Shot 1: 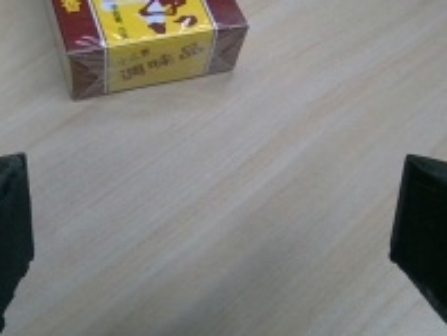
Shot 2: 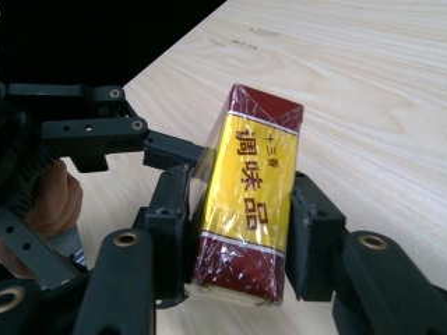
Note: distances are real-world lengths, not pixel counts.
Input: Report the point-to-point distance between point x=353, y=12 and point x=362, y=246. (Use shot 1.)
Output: 10.2 cm
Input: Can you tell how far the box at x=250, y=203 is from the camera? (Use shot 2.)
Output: It's 8.3 cm away.
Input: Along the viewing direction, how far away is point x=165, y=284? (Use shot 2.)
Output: Its depth is about 7.6 cm.
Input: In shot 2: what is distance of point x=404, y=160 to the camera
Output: The camera is 18.8 cm from point x=404, y=160.
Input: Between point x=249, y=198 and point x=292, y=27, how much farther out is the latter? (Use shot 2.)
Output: My estimate is 24.9 cm.
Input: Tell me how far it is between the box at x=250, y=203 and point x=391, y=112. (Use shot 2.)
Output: 17.4 cm or so.
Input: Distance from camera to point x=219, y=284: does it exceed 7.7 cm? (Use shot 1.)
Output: yes
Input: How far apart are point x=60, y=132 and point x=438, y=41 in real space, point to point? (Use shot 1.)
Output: Estimated: 15.6 cm.
